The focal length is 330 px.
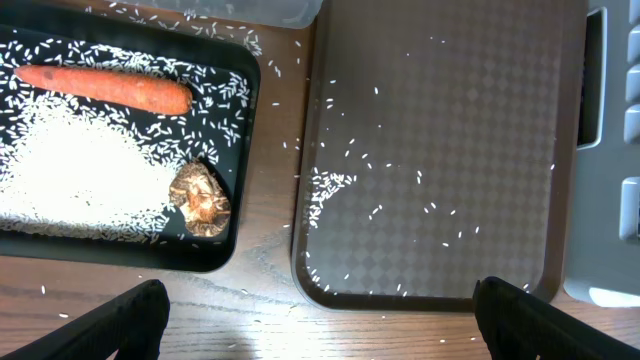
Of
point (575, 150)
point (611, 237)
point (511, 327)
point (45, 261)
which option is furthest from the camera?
point (575, 150)

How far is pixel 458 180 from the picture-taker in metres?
0.341

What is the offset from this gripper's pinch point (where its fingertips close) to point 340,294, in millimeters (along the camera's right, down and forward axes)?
(19, 77, 221)

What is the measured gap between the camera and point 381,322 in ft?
1.076

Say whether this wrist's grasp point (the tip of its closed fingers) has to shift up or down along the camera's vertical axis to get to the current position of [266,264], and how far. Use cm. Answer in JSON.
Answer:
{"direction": "down", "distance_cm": 4.5}

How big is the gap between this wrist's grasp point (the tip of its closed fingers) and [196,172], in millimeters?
210

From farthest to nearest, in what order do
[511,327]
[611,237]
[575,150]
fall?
[575,150] → [611,237] → [511,327]

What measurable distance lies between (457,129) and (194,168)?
26.3cm

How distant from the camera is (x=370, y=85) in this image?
32.3 centimetres

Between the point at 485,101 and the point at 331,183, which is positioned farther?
the point at 485,101

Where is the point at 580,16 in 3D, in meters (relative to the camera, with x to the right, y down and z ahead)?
(0.291, -0.185, 0.362)

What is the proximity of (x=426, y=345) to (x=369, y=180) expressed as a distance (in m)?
0.184

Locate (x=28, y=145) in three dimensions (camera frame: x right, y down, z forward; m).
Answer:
(-0.245, -0.029, 0.267)

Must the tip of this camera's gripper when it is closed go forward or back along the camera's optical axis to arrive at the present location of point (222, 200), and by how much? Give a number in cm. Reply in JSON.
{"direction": "forward", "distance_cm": 17.9}

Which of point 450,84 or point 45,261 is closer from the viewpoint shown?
point 45,261

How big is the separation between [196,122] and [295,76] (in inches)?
4.01

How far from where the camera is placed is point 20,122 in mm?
266

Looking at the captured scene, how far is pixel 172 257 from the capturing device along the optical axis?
0.285 m

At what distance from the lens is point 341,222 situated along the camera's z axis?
0.317m

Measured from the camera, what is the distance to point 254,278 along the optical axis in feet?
0.997

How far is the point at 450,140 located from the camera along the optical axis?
33.9 centimetres

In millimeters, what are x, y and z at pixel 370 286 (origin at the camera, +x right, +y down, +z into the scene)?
(48, 105, 322)

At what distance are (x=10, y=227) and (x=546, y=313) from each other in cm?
36.3

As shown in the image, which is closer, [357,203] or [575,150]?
[357,203]

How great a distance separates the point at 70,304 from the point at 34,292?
29mm

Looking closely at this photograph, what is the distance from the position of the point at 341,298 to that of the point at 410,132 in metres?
0.179

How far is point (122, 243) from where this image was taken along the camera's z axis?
0.920ft
